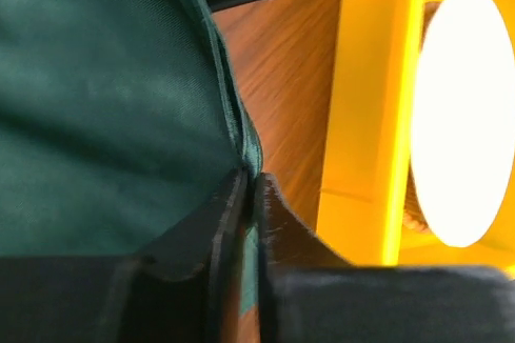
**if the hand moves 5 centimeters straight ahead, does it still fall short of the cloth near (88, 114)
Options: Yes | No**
No

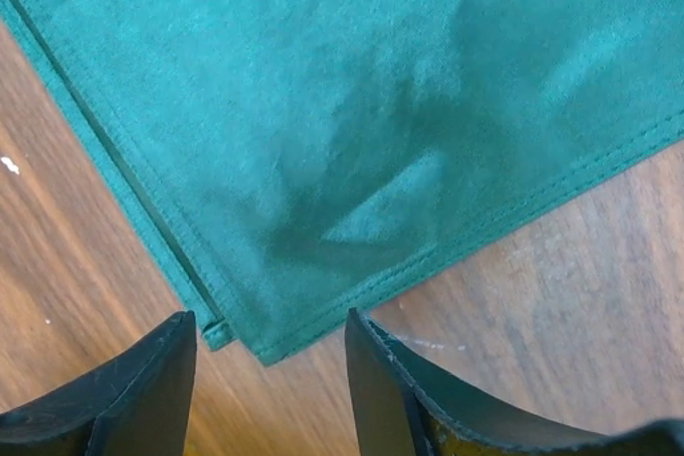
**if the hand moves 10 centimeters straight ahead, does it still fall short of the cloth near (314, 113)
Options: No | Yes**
No

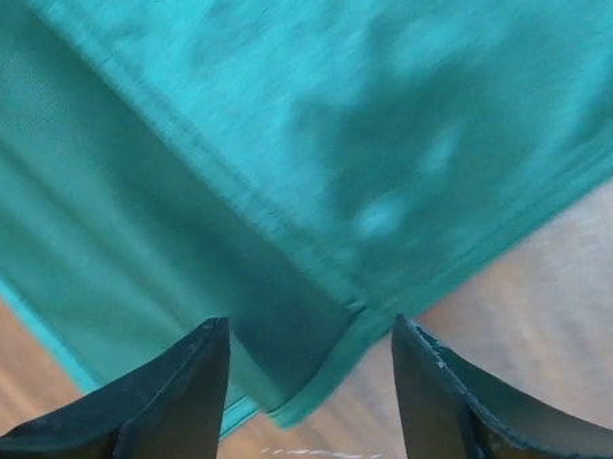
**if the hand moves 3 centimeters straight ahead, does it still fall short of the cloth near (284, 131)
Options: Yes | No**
Yes

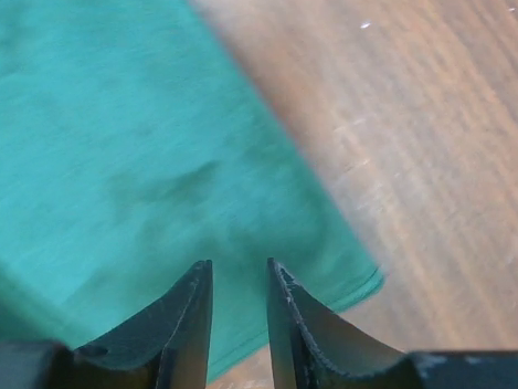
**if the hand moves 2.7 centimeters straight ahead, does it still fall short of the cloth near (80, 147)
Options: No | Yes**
Yes

